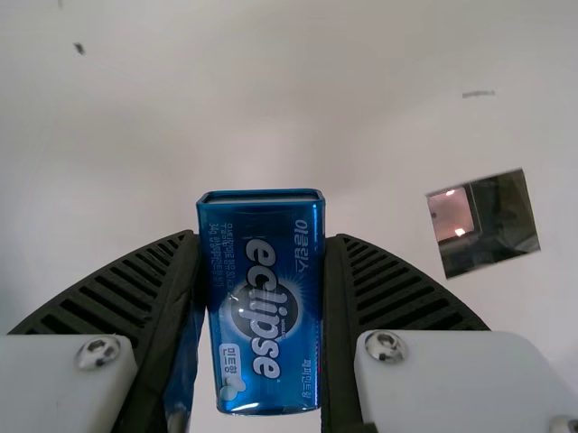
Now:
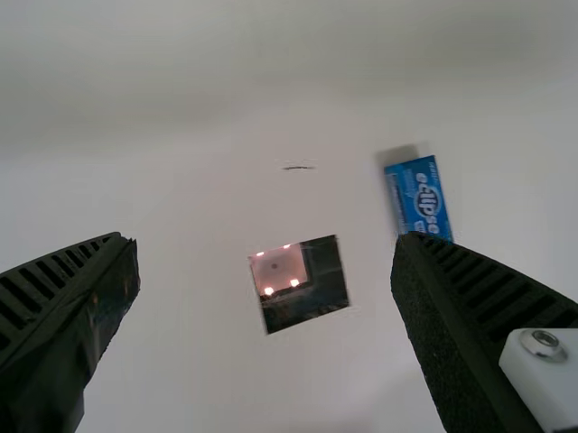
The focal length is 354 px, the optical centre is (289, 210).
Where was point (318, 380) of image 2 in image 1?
[499, 330]
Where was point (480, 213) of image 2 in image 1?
out of view
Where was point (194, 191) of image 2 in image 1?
[368, 125]
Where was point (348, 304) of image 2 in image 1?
[536, 248]
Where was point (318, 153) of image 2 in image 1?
[501, 76]
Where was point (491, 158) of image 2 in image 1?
out of view
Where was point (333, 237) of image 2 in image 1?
[521, 172]
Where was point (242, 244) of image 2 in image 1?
[418, 180]
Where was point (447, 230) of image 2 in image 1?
out of view
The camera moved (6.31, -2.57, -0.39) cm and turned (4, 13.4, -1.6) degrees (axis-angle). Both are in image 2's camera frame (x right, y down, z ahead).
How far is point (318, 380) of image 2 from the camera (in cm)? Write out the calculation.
In image 1: (499, 330)
Lens distortion: small
Corrected for the turn = (499, 330) rotated by (-4, -13.4, 1.6) degrees = (399, 349)
Shift in x = 399 - 318 = 81 px
Pixels from centre = 399 - 289 = 110 px
Depth = (focal length · move right - pixels from centre · move ahead) / shift = (354 · 6.31 - 110 · (-0.39)) / 81 = (2233.74 - (-42.9)) / 81 = 2276.64 / 81 = 28.1 cm
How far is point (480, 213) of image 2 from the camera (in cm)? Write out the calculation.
In image 1: out of view, so can't triangulate
Estimated depth ≈ 31.4 cm
